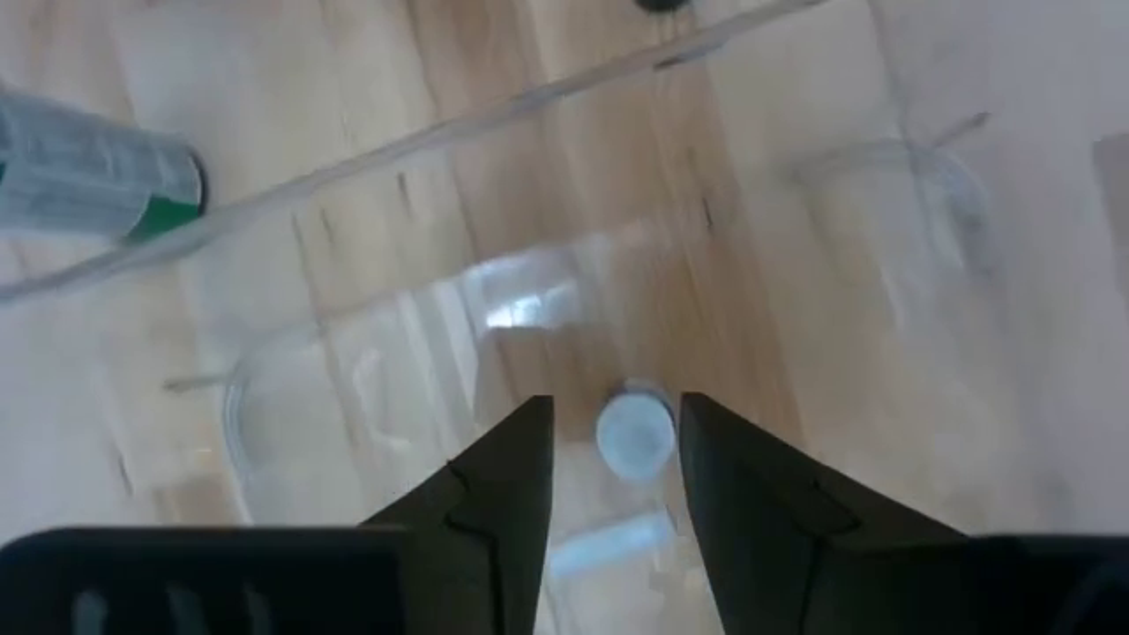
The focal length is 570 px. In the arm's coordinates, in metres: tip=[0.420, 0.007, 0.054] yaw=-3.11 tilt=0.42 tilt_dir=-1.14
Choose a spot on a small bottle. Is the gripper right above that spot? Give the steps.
Small bottle: at (634, 433)
Going straight down, the gripper lands at: (634, 403)
Gap right in the picture ≈ 0.000 m
Gap up in the picture ≈ -0.008 m
Picture right, in the arm's axes = (cos(yaw), sin(yaw)) = (cos(-3.11), sin(-3.11)) = (-1.000, -0.032)
Picture up, in the arm's axes = (-sin(yaw), cos(yaw)) = (0.032, -1.000)
Move = gap right * picture right + gap up * picture up = 0.000 * (-1.000, -0.032) + (-0.008) * (0.032, -1.000) = (0.000, 0.008) m
New position = tip + move = (0.420, 0.007) + (0.000, 0.008) = (0.420, 0.015) m
Distance to move = sqrt(0.000^2 + 0.008^2) = 0.008 m
Lined up (within 0.02 m)? 0.008 < 0.02, so yes
